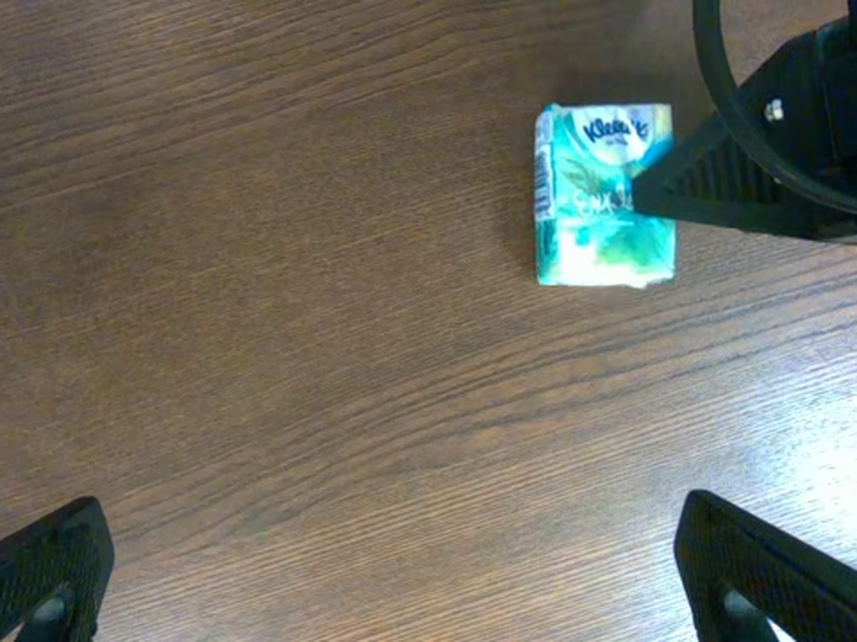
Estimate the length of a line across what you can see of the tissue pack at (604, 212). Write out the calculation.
True size: about 7.5 cm
Opposite edges: (604, 106), (604, 284)
Apparent size = 284 - 106 = 178 px
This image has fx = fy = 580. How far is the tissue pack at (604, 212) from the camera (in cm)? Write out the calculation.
Distance from the camera = focal length * true size / apparent size = 580 * 7.5 / 178 = 24.4 cm
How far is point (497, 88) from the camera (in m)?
0.27
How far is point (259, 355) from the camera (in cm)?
26.0
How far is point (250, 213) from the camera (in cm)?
26.1
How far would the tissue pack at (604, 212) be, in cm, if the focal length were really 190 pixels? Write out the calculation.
Distance from the camera = focal length * true size / apparent size = 190 * 7.5 / 178 = 8.0 cm
